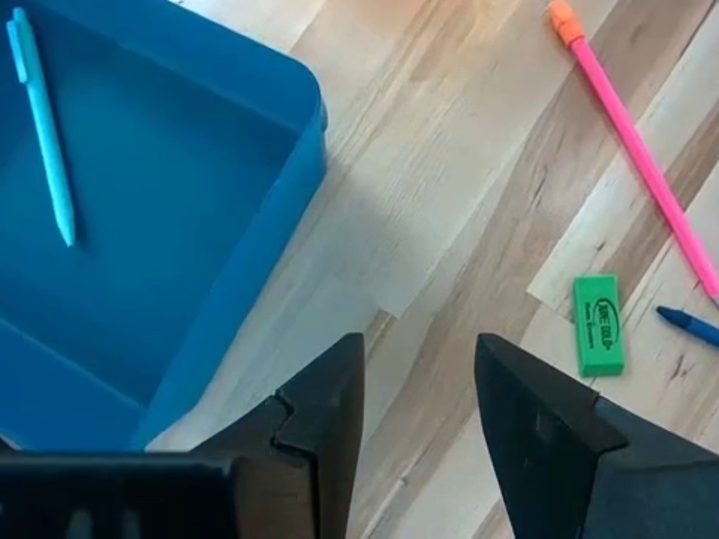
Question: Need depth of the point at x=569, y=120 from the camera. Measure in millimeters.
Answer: 245 millimeters.

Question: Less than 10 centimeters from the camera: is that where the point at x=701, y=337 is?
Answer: No.

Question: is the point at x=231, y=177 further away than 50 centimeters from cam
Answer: No.

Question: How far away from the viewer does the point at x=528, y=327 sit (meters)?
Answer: 0.235 meters.

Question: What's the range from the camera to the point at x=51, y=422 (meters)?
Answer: 0.231 meters.

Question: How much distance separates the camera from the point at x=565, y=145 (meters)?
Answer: 0.243 meters.

